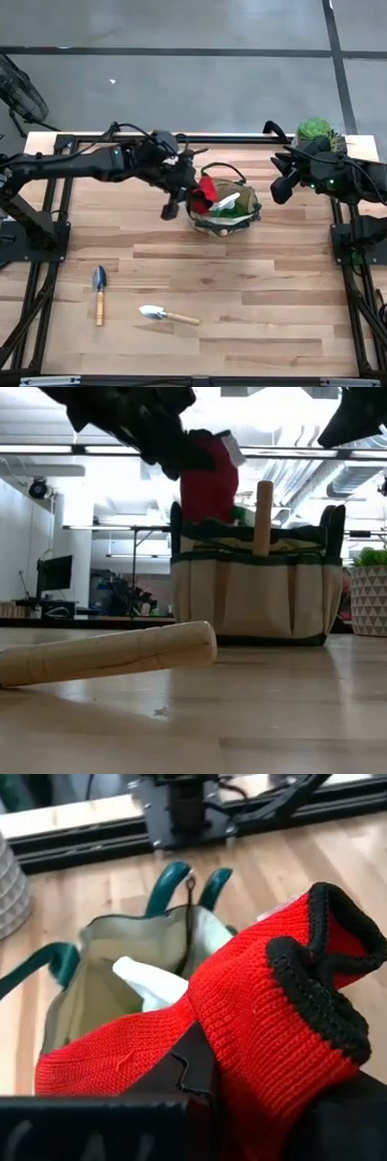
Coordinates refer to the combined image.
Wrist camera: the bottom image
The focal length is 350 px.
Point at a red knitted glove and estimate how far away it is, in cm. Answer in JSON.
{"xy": [270, 1021], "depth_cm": 7.0}
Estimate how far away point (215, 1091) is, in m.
0.07
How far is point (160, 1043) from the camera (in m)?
0.11
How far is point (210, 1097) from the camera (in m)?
0.06
